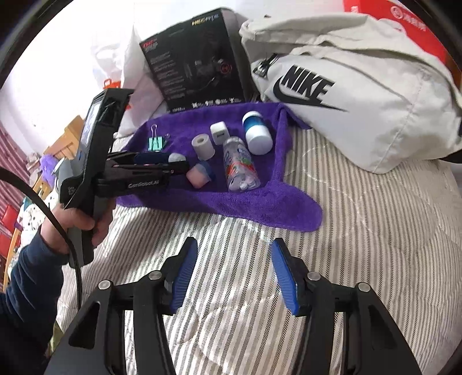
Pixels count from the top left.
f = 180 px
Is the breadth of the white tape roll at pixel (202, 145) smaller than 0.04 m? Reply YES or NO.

YES

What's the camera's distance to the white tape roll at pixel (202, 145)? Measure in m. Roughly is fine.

about 0.26 m

